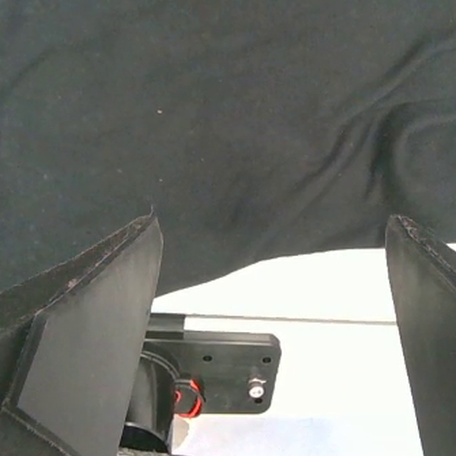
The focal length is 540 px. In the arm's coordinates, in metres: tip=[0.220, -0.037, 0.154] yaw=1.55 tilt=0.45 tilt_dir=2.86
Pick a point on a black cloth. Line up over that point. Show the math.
Black cloth: at (208, 57)
Going straight down, the gripper lands at: (243, 89)
Error right in the picture ~ -0.016 m
Error up in the picture ~ 0.017 m
Picture right, in the arm's axes = (cos(yaw), sin(yaw)) = (cos(1.55), sin(1.55)) = (0.021, 1.000)
Picture up, in the arm's axes = (-sin(yaw), cos(yaw)) = (-1.000, 0.021)
Move = error right * picture right + error up * picture up = -0.016 * (0.021, 1.000) + 0.017 * (-1.000, 0.021) = (-0.017, -0.016) m
Target = tip + move = (0.220, -0.037) + (-0.017, -0.016) = (0.203, -0.053) m
Distance to move = sqrt((-0.017)**2 + (-0.016)**2) = 0.023 m
Lined up already (within 0.02 m)? 0.023 >= 0.02, so no
